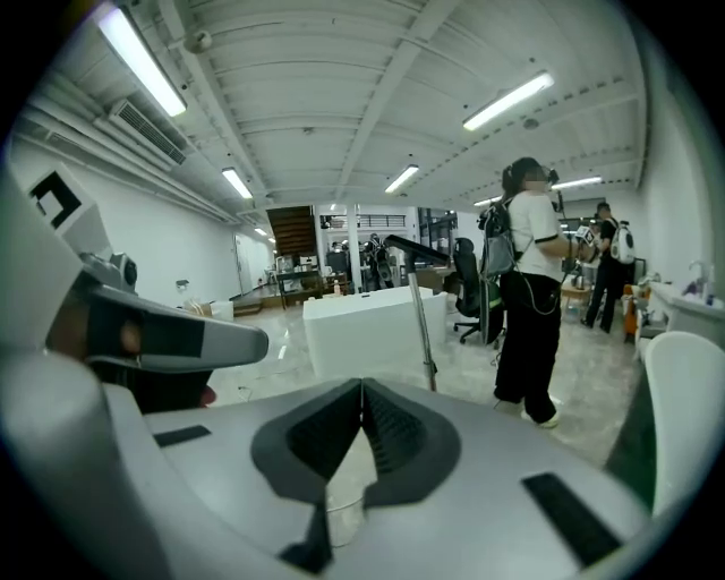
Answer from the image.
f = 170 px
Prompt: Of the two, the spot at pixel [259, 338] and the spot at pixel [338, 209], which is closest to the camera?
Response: The spot at pixel [259, 338].

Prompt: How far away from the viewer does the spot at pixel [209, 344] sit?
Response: About 0.07 m.

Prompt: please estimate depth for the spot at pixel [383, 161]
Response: 2.81 m from the camera.

